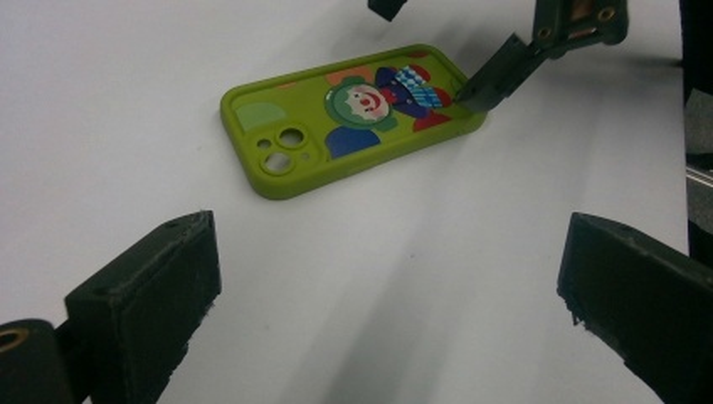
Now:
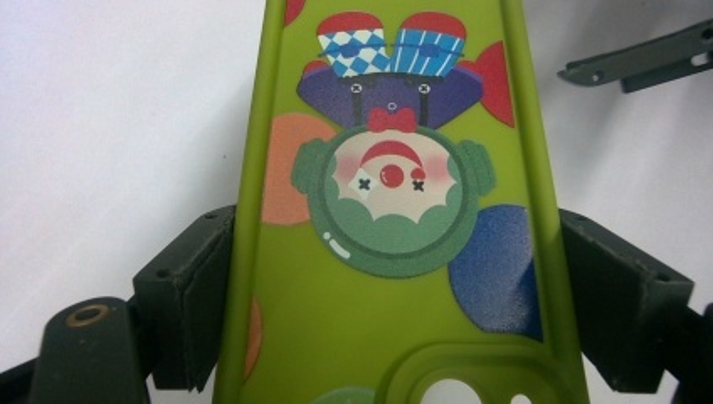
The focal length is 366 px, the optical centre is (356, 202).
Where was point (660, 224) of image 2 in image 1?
[538, 203]
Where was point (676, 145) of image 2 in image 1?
[545, 152]
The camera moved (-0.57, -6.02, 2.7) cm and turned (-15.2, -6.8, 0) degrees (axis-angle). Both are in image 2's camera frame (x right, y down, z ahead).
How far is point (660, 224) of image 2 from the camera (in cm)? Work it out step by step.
Match in image 1: (538, 203)
Lens distortion: small
With the camera's turn undone = (538, 203) rotated by (15.2, 6.8, 0) degrees = (604, 100)
Disparity in y = 100 - 224 = -124 px
Pixels from centre = 100 - 202 = -102 px
Depth = (focal length * move down - pixels from centre * move ahead) / disparity = (366 * (-6.02) - (-102) * 2.7) / (-124) = (-2203.32 - (-275.4)) / (-124) = -1927.92 / (-124) = 15.5 cm
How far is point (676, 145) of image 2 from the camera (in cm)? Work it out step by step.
Match in image 1: (545, 152)
Lens distortion: small
With the camera's turn undone = (545, 152) rotated by (15.2, 6.8, 0) degrees = (623, 38)
Disparity in y = 38 - 145 = -107 px
Pixels from centre = 38 - 202 = -164 px
Depth = (focal length * move down - pixels from centre * move ahead) / disparity = (366 * (-6.02) - (-164) * 2.7) / (-107) = (-2203.32 - (-442.8)) / (-107) = -1760.52 / (-107) = 16.5 cm
